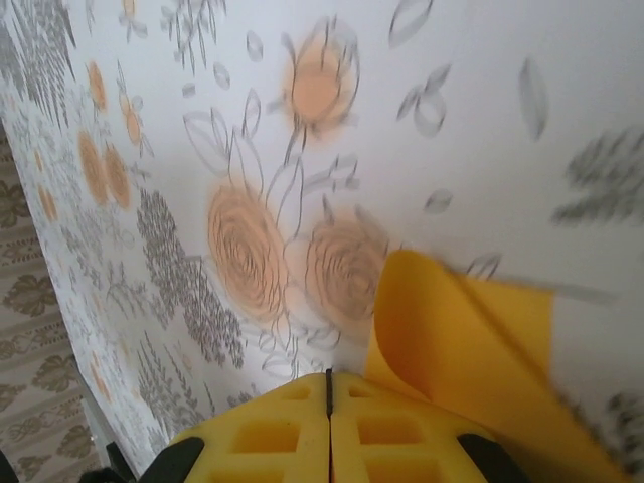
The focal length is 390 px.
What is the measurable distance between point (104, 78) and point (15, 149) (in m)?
0.362

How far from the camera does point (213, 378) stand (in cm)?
15.7

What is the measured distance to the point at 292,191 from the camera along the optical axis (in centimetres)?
8.7

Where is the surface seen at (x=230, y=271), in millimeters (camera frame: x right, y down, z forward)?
(-29, 9, 120)

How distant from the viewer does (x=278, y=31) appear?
0.077 metres

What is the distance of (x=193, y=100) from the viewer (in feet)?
0.357

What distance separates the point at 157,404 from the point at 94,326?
0.150 m

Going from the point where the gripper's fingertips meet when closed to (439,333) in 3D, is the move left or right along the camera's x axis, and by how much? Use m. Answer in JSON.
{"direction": "right", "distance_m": 0.018}

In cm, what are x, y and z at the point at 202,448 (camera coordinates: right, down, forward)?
(-1.9, 3.1, 5.9)

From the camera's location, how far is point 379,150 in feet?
0.219

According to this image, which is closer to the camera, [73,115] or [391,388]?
[391,388]

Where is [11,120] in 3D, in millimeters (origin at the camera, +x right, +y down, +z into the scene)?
(-313, -121, 388)

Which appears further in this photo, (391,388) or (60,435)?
(60,435)

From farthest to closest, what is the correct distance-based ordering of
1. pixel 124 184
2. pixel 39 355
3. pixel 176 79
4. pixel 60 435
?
1. pixel 60 435
2. pixel 39 355
3. pixel 124 184
4. pixel 176 79

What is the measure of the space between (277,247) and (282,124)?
3.0 centimetres

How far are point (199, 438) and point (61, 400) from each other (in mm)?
754

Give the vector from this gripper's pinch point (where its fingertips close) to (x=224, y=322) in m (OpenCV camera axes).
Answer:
(-0.035, -0.008, 0.041)

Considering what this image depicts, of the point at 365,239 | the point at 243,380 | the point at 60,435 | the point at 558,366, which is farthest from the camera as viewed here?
the point at 60,435

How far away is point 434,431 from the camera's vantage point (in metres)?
0.063

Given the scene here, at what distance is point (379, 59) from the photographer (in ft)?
0.204

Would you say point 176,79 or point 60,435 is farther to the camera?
point 60,435

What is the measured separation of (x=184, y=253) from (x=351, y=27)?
0.344ft

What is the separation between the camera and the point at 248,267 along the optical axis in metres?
0.112

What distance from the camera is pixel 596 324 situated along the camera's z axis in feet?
0.162

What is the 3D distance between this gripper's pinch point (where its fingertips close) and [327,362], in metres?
0.006

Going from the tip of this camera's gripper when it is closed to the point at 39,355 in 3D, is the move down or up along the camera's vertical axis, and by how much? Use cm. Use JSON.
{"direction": "down", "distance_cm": 14.3}
